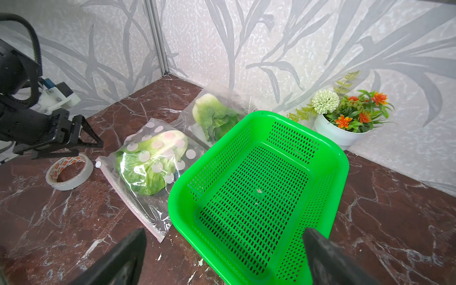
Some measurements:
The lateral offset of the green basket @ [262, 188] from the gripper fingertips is 3.9 inches to the right.
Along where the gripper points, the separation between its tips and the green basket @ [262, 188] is 10.4 inches.
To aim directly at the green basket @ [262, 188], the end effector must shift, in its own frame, down.
